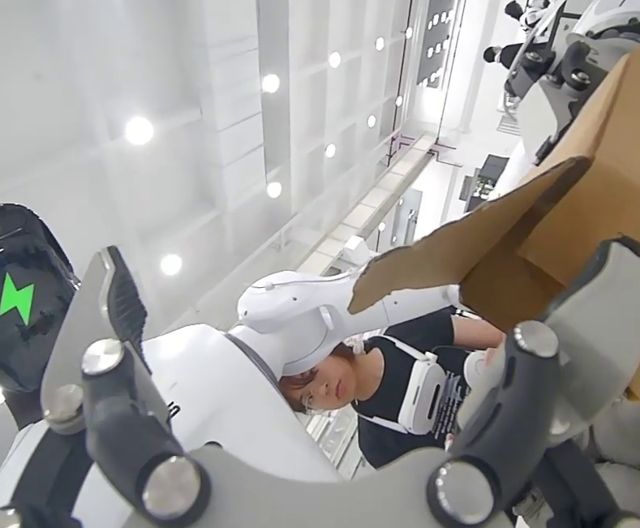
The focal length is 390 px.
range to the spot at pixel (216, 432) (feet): 1.2
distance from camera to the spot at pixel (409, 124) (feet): 23.5
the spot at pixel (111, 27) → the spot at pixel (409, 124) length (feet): 17.0
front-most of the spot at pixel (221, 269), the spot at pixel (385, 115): spot at pixel (221, 269)
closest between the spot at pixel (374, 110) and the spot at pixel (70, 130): spot at pixel (70, 130)
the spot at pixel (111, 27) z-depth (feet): 11.9
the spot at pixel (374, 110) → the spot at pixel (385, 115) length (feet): 1.3
